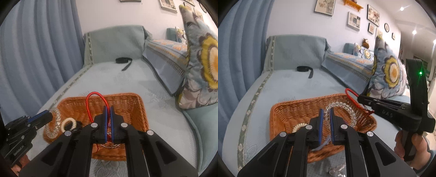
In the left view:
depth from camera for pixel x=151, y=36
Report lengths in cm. Around 85.4 cm.
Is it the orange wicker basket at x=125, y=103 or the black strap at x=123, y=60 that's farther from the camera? The black strap.
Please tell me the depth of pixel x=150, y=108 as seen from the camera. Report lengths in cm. Around 28.1 cm.
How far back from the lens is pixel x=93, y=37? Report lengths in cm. Around 92.0 cm.
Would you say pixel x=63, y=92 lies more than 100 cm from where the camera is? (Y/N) N.
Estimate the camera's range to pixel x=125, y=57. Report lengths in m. Around 0.923 m.
